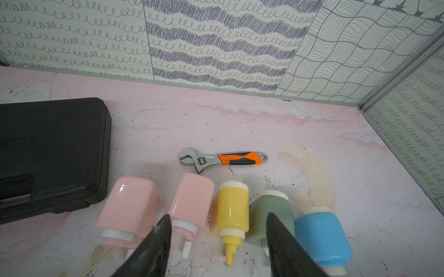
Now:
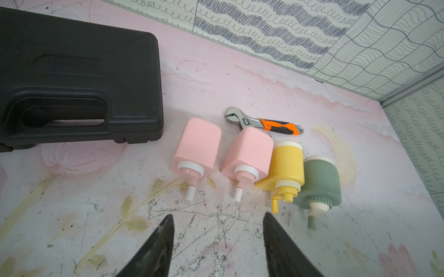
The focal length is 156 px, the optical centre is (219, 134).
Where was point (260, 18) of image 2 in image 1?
[211, 57]
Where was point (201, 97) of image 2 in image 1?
[155, 144]
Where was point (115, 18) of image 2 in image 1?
[76, 85]
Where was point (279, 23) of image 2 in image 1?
[230, 58]
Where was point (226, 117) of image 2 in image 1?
[180, 160]
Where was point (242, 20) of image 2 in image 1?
[195, 63]
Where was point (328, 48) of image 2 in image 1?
[285, 69]
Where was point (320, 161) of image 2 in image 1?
[270, 197]
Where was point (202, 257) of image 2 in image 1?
out of view
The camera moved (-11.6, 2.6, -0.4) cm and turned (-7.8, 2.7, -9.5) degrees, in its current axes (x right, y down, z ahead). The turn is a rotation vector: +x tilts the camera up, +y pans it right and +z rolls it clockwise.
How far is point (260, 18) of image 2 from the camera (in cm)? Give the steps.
Match in image 1: (211, 57)
Lens distortion: small, but non-square pixels can throw off triangulation
Depth by eye ≈ 42.3 cm
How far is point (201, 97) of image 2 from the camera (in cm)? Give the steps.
Match in image 1: (155, 144)
Lens distortion: small
Without the rotation = (155, 144) rotated by (7.8, -2.7, 9.5) degrees = (147, 111)
Parallax in x = 147 − 201 = -54 px
Pixels from centre = 147 − 219 = -72 px
Depth = (focal length × move right − pixels from centre × move ahead) ÷ parallax = (156 × (-11.6) − (-72) × (-0.4)) ÷ (-54) = (-1809.6 − 28.8) ÷ (-54) = -1838.4 ÷ (-54) = 34.0 cm
